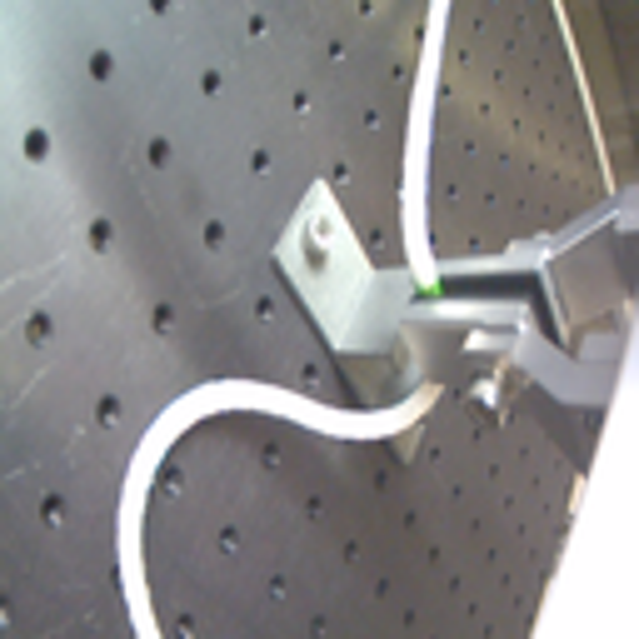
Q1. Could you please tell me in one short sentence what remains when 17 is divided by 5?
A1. The remainder is 2.

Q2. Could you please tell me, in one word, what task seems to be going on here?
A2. Cabling

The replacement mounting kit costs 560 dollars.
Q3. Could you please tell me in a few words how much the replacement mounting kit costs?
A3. 560 dollars

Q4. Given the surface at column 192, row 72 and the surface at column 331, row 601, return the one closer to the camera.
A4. Should be the surface at column 192, row 72.

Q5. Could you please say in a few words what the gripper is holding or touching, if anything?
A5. Unclear from this view

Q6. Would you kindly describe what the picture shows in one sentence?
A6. A close-up shows white cables running to a grey metal bracket assembly mounted on a dark metal board with a grid of holes.

